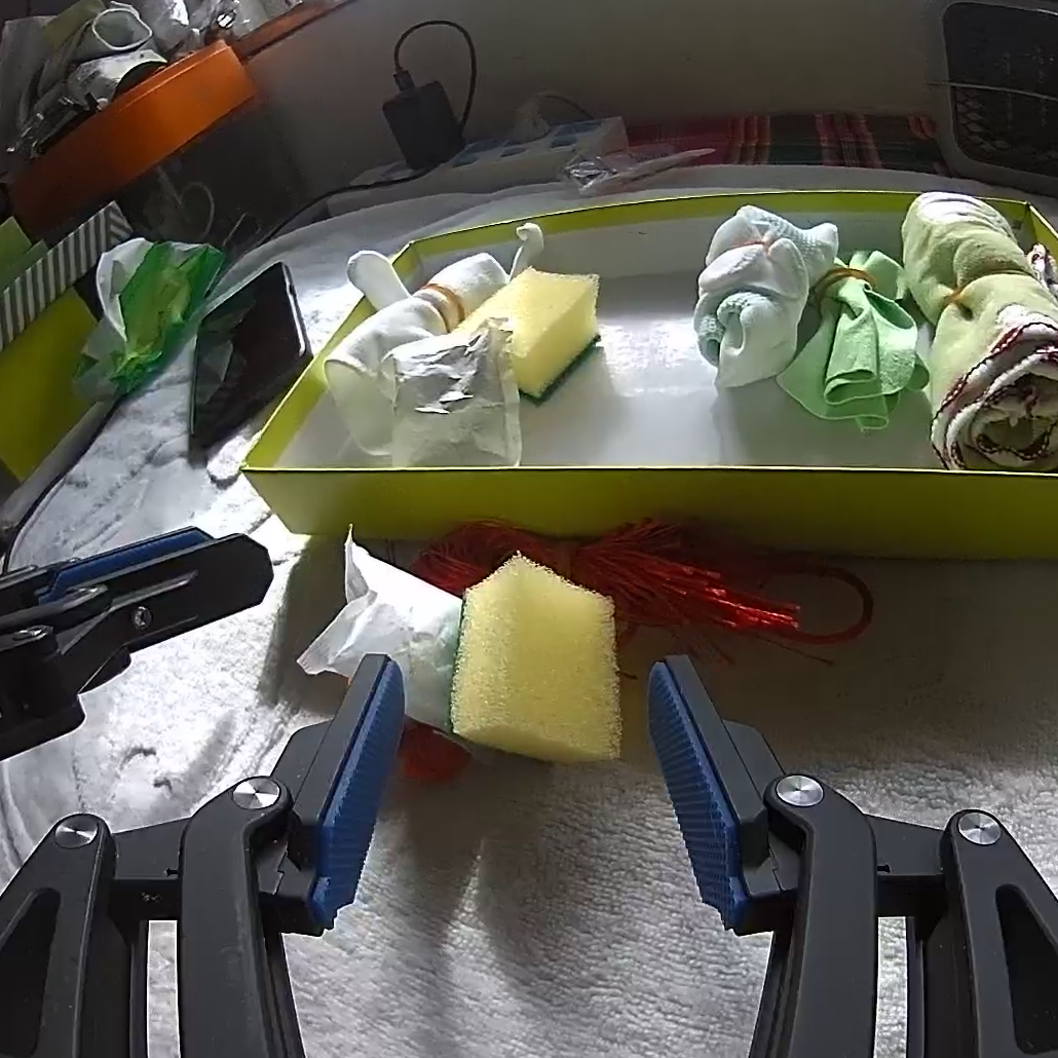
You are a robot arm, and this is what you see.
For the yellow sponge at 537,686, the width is 3.2 cm.
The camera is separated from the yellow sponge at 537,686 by 11.7 cm.
